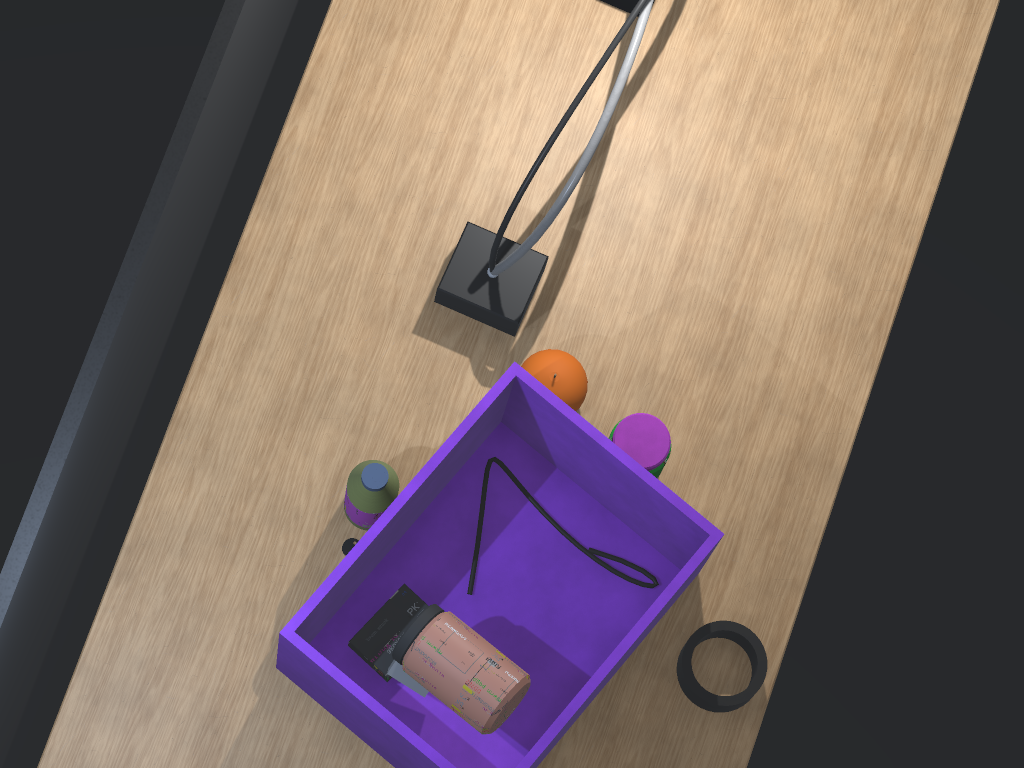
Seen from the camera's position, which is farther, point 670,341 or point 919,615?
point 919,615

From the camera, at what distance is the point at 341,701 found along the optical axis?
13.233 feet

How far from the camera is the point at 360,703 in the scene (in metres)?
3.955

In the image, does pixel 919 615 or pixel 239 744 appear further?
pixel 919 615

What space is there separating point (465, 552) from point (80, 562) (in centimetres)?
44.9

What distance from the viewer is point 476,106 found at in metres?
4.350

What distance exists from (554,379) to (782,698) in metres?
0.990

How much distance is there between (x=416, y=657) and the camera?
13.235 ft

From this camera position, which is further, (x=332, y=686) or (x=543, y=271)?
(x=543, y=271)

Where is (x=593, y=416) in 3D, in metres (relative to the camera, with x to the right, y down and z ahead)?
(0.095, 0.038, 4.267)

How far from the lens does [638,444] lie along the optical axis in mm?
4115

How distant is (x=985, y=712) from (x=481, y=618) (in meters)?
1.105

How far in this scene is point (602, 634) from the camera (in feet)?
13.784

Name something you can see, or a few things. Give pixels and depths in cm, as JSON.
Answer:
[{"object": "bottle", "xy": [370, 492], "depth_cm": 408.7}, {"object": "box", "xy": [387, 630], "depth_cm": 415.4}]

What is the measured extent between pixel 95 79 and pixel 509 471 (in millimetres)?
1220

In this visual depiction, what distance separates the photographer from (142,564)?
4.182 meters

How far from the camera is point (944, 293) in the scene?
5.185 meters

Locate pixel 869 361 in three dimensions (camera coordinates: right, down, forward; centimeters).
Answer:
(42.1, -2.6, 431.0)
